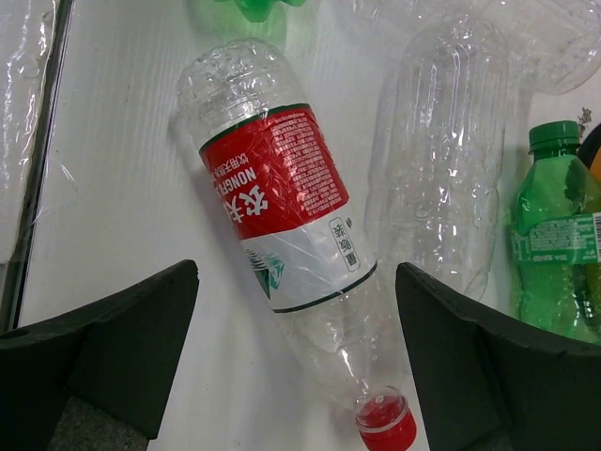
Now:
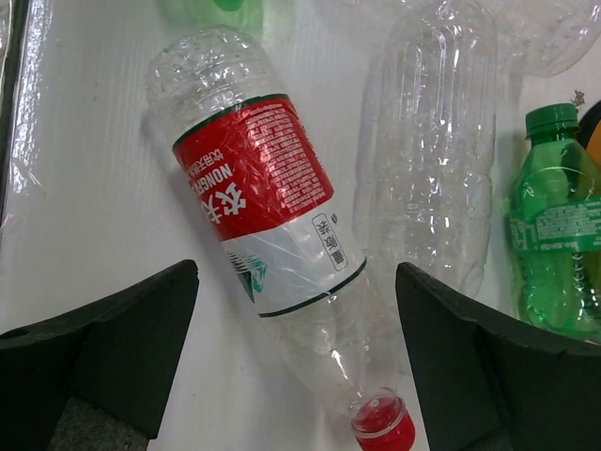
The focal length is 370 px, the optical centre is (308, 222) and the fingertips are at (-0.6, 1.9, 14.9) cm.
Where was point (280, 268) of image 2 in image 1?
[297, 267]
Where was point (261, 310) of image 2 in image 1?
[276, 306]
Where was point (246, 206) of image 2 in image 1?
[268, 207]
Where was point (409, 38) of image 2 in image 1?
[425, 54]
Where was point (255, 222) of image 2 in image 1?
[276, 223]
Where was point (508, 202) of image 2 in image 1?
[509, 214]
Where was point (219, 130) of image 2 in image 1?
[245, 135]
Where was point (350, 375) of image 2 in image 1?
[356, 372]
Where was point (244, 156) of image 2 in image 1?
[268, 161]
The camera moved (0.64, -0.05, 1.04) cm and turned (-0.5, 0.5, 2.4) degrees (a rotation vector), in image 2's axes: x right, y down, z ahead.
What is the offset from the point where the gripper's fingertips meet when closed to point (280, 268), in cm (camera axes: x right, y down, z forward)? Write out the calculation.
Same point in image 1: (297, 267)
Lens distortion: small
Without the rotation = (297, 267) rotated by (0.5, -0.5, -2.4) degrees = (296, 264)
Shift in x = 296 - 280 = 16 px
Pixels from centre = 296 - 308 = -12 px
Depth = (focal length * move right - pixels from centre * move ahead) / shift = (370 * 0.64 - (-12) * 1.04) / 16 = (236.8 - (-12.48)) / 16 = 249.28 / 16 = 15.6 cm
Right of the camera = (x - centre x) * depth / focal length = (280 - 308) * 15.6 / 370 = -1.2 cm
Down from the camera = (y - centre y) * depth / focal length = (268 - 222) * 15.6 / 370 = 1.9 cm
Offset = (right, down, depth) - fingertips = (-1.2, 1.9, 15.6) - (-0.6, 1.9, 14.9) = (-0.6, 0.0, 0.7) cm
Is that point where the fingertips would close? yes
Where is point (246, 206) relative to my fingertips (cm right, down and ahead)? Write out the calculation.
Same point in image 1: (268, 207)
Lens distortion: small
Without the rotation = (268, 207) rotated by (0.5, -0.5, -2.4) degrees = (264, 206)
Shift in x = 264 - 246 = 18 px
Pixels from centre = 264 - 308 = -44 px
Depth = (focal length * move right - pixels from centre * move ahead) / shift = (370 * 0.64 - (-44) * 1.04) / 18 = (236.8 - (-45.76)) / 18 = 282.56 / 18 = 15.7 cm
Right of the camera = (x - centre x) * depth / focal length = (246 - 308) * 15.7 / 370 = -2.6 cm
Down from the camera = (y - centre y) * depth / focal length = (206 - 222) * 15.7 / 370 = -0.7 cm
Offset = (right, down, depth) - fingertips = (-2.6, -0.7, 15.7) - (-0.6, 1.9, 14.9) = (-2.0, -2.6, 0.8) cm
Is that point where the fingertips would close? no
